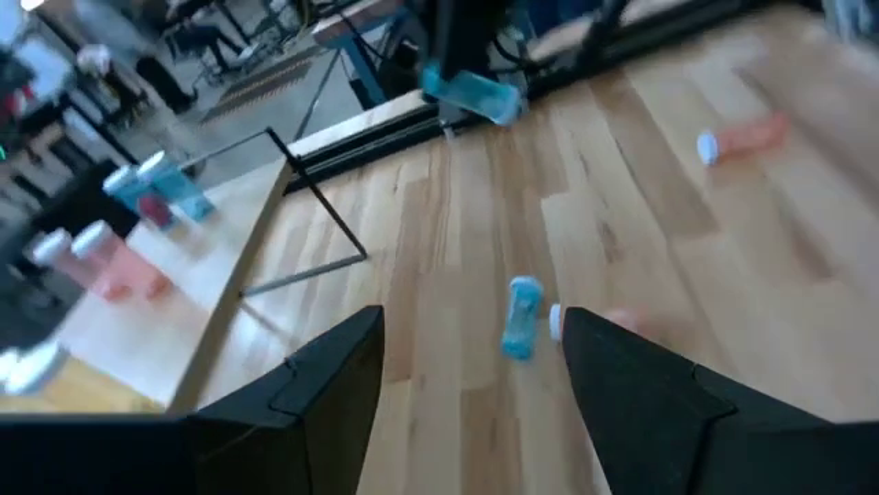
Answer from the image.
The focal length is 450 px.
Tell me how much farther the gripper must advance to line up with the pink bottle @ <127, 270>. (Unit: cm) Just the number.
20.8
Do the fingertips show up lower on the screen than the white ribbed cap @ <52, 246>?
yes
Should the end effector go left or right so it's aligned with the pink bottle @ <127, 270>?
left
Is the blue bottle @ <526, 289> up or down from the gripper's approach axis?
down
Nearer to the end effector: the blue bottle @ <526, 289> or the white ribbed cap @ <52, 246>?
blue bottle
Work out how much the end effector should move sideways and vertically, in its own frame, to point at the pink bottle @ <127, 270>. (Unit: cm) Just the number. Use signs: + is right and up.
-24.7, -7.1
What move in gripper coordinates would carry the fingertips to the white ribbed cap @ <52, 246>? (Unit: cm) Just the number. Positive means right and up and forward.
-30.8, -5.6, 21.9
